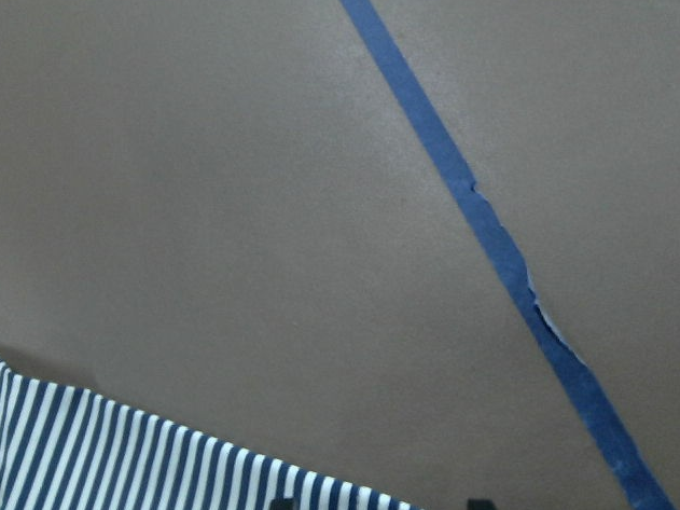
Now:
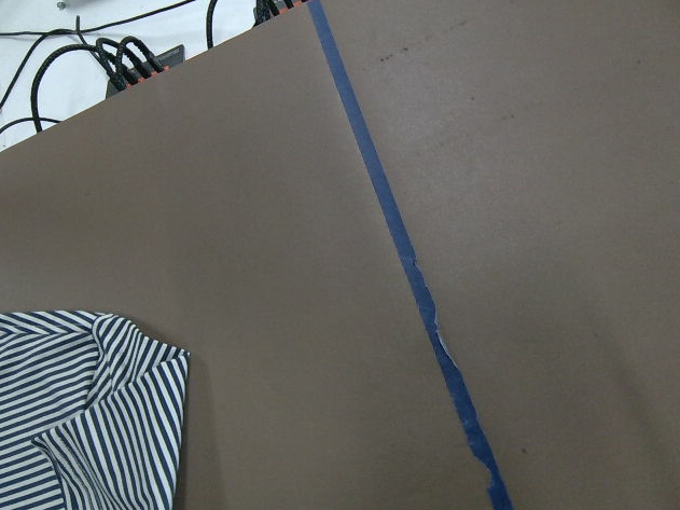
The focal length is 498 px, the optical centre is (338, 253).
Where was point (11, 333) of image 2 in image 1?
out of view
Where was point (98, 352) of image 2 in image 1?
out of view
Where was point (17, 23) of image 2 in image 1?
out of view
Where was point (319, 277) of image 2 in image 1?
[308, 236]
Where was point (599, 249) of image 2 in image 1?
out of view
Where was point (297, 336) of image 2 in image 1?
[283, 343]
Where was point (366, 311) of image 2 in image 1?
[400, 283]
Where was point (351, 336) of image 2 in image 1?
[380, 332]
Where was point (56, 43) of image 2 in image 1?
out of view
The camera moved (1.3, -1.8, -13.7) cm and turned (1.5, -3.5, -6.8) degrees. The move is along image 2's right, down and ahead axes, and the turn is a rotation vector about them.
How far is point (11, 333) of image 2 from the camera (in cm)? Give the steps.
Match in image 1: out of view, so can't triangulate
Depth ~ 36.8 cm
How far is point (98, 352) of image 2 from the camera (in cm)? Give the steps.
Match in image 1: out of view, so can't triangulate
Depth ~ 34.4 cm
